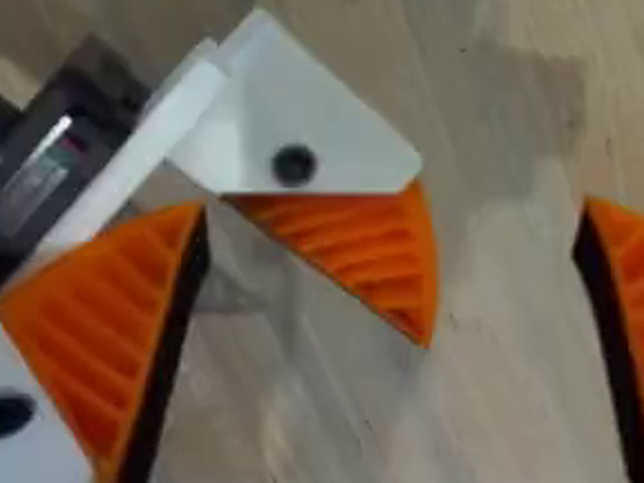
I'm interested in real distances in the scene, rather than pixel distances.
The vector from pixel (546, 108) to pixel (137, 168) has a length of 234 mm.
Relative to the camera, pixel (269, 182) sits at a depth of 197 mm.
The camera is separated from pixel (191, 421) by 438 mm.
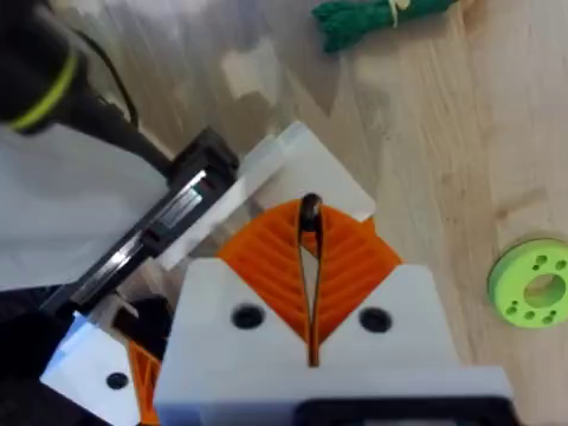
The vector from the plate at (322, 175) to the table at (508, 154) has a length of 234 mm.
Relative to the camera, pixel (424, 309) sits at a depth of 142 mm.
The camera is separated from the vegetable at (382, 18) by 300 mm.
